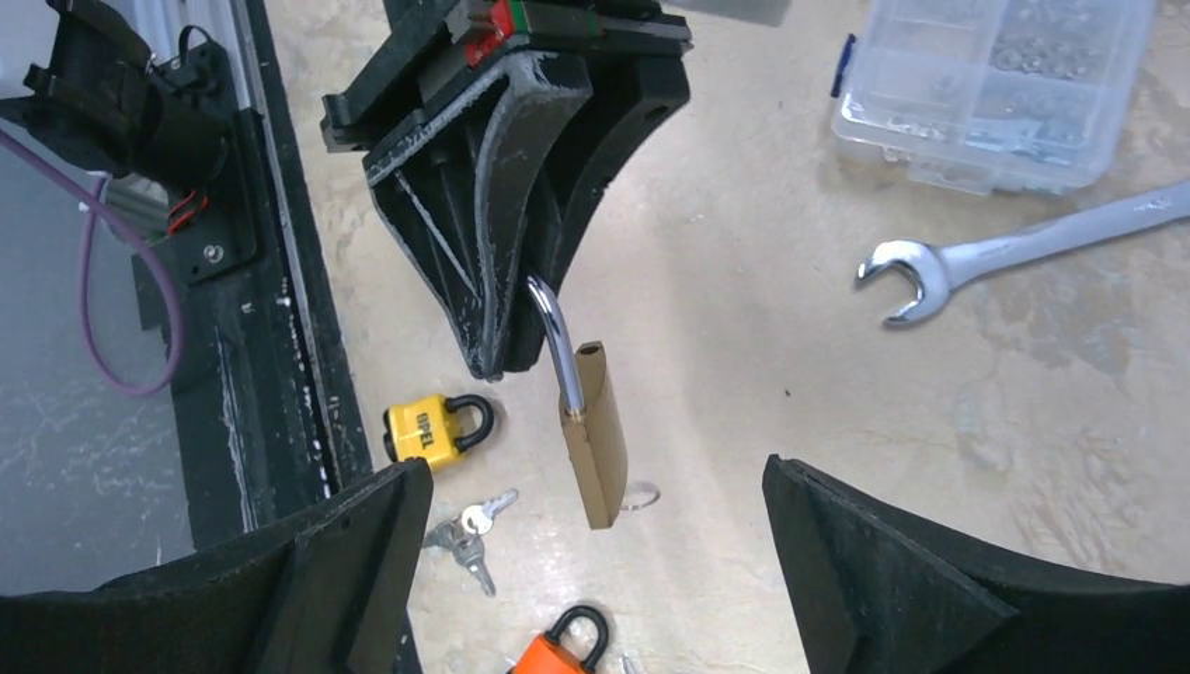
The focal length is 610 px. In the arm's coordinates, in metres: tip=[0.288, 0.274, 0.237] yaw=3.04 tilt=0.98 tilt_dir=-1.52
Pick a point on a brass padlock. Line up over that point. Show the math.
Brass padlock: at (592, 431)
Where the gripper would land: (684, 489)
Gap right in the picture ≈ -0.017 m
Gap up in the picture ≈ 0.021 m
Picture right, in the arm's axes = (cos(yaw), sin(yaw)) = (cos(3.04), sin(3.04)) = (-0.995, 0.101)
Picture up, in the arm's axes = (-sin(yaw), cos(yaw)) = (-0.101, -0.995)
Move = gap right * picture right + gap up * picture up = -0.017 * (-0.995, 0.101) + 0.021 * (-0.101, -0.995) = (0.015, -0.023) m
Goal = tip + move = (0.288, 0.274) + (0.015, -0.023) = (0.303, 0.251) m
Length of the move = sqrt(0.015^2 + (-0.023)^2) = 0.027 m
Lined up before moving (within 0.02 m)? 0.027 >= 0.02, so no
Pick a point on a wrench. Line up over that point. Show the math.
Wrench: at (939, 270)
Where the gripper would land: (684, 489)
Gap right in the picture ≈ 0.151 m
Gap up in the picture ≈ 0.119 m
Picture right, in the arm's axes = (cos(yaw), sin(yaw)) = (cos(3.04), sin(3.04)) = (-0.995, 0.101)
Picture up, in the arm's axes = (-sin(yaw), cos(yaw)) = (-0.101, -0.995)
Move = gap right * picture right + gap up * picture up = 0.151 * (-0.995, 0.101) + 0.119 * (-0.101, -0.995) = (-0.162, -0.103) m
Goal = tip + move = (0.288, 0.274) + (-0.162, -0.103) = (0.126, 0.171) m
Length of the move = sqrt((-0.162)^2 + (-0.103)^2) = 0.192 m
Lined up before moving (within 0.02 m)? 0.192 >= 0.02, so no
